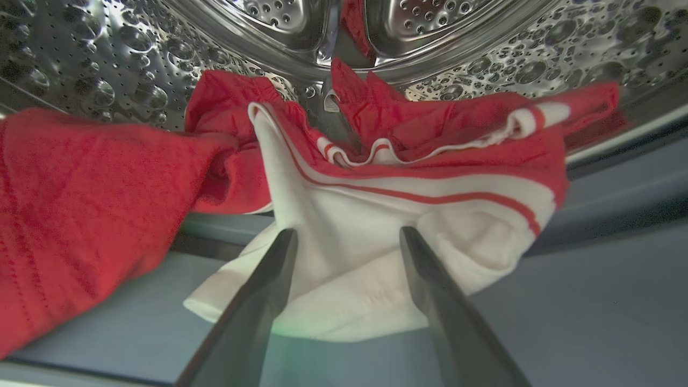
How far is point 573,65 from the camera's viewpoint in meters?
0.24

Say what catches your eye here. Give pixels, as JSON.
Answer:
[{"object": "steel drum", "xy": [81, 64]}, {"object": "clothes", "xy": [430, 183]}]
